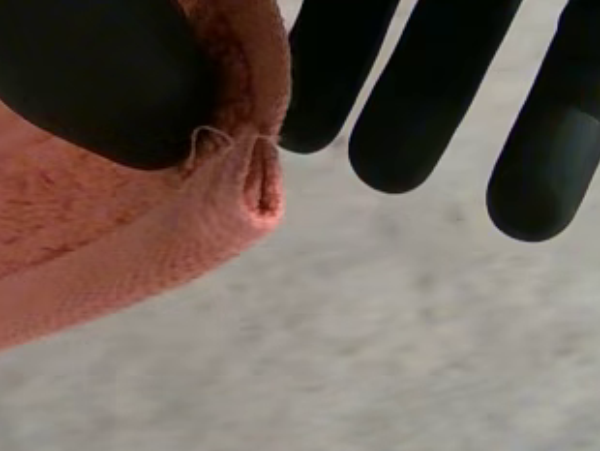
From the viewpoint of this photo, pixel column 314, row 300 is 22.5 inches away.
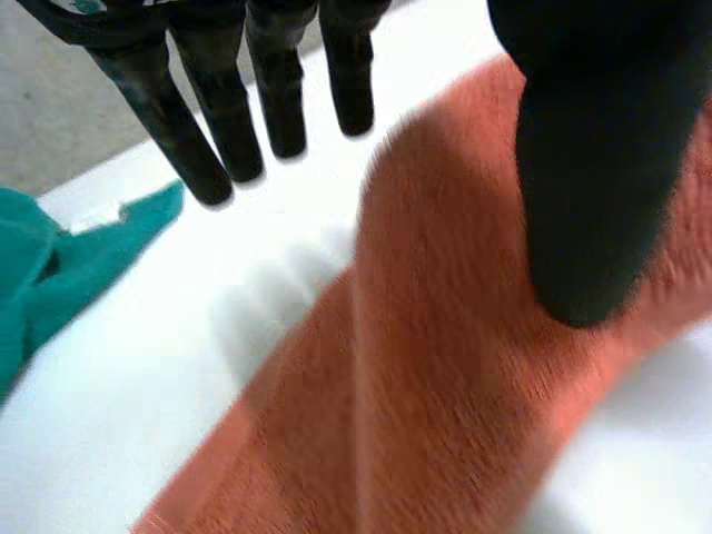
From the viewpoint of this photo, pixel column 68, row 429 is 8.5 inches away.
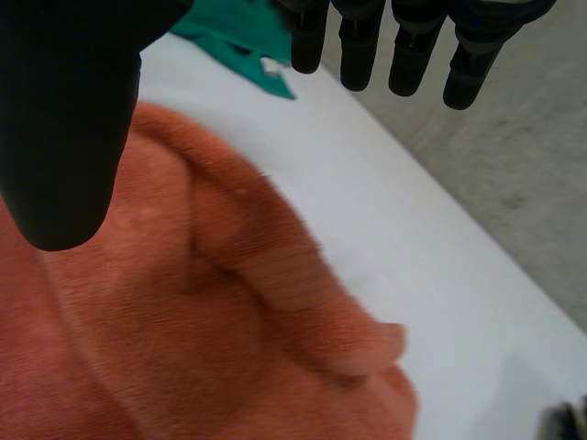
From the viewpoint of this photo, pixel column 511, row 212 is 24.7 inches away.
